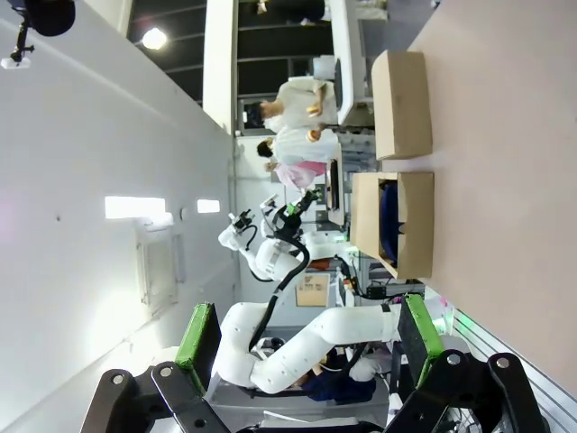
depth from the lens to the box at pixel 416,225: 0.69 m
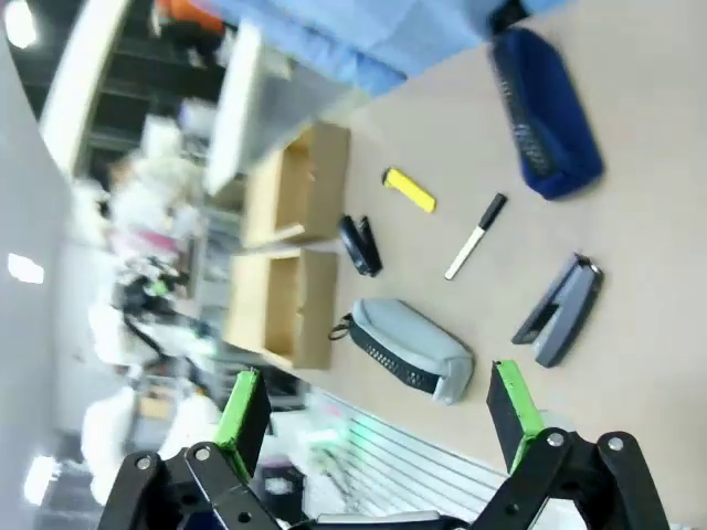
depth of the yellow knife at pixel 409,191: 0.63 m
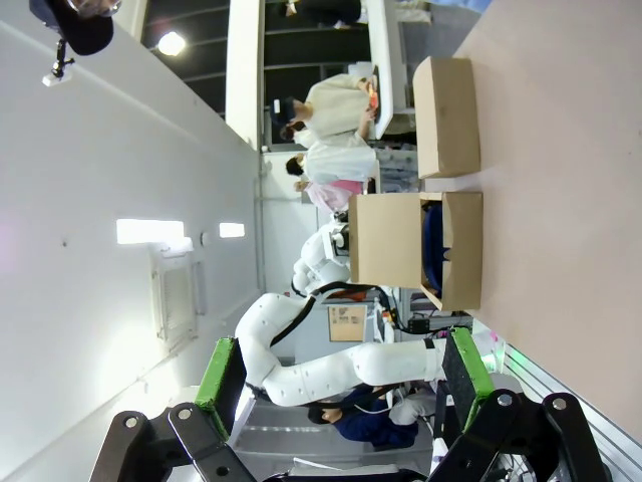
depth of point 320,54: 5.96 m
